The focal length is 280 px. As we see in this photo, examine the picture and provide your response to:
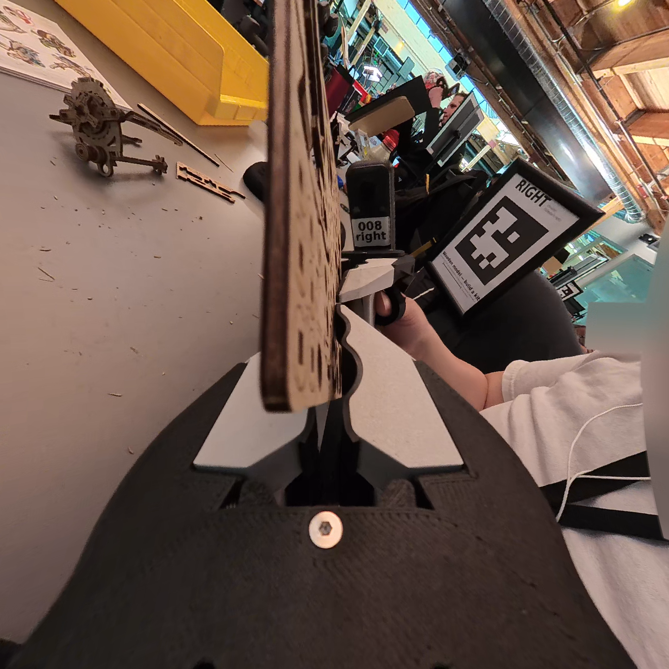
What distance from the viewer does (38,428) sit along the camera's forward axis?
0.423ft

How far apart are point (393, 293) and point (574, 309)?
381.2 centimetres

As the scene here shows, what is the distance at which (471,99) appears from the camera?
1.45 m

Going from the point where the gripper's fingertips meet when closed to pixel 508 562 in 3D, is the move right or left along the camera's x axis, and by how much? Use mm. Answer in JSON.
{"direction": "right", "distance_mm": 29}

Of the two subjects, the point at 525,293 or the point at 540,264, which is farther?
the point at 525,293

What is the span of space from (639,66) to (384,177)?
5.75 meters

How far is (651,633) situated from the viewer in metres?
0.15

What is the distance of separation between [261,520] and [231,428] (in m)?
0.03

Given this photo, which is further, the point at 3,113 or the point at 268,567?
the point at 3,113

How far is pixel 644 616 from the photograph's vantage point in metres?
0.16

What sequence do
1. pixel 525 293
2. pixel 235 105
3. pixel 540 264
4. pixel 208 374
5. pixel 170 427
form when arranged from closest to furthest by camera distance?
pixel 170 427
pixel 208 374
pixel 235 105
pixel 540 264
pixel 525 293

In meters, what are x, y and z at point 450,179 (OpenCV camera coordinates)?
(0.512, -0.686, 1.240)

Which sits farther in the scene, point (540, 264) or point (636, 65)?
point (636, 65)

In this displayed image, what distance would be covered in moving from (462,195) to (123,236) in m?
1.30

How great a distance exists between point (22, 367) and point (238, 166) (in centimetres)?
39.2

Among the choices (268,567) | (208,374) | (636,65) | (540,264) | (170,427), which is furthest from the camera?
(636,65)

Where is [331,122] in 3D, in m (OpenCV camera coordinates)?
(-0.010, -0.616, 0.816)

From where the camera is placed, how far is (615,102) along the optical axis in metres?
4.27

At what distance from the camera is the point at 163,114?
1.214ft

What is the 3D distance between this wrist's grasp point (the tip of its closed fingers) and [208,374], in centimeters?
10.8

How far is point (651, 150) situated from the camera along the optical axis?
445.2cm

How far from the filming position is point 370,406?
7.9 centimetres

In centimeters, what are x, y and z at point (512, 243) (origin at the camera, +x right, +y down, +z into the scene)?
(40.2, -20.7, 63.5)

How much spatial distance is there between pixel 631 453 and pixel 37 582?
36.0cm

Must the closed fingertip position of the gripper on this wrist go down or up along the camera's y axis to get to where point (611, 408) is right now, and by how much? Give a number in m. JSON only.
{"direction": "down", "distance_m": 0.080}

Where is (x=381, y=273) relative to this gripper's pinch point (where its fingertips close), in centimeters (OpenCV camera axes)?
(3.3, -2.8, 4.1)

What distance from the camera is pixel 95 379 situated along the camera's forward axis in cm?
15.4
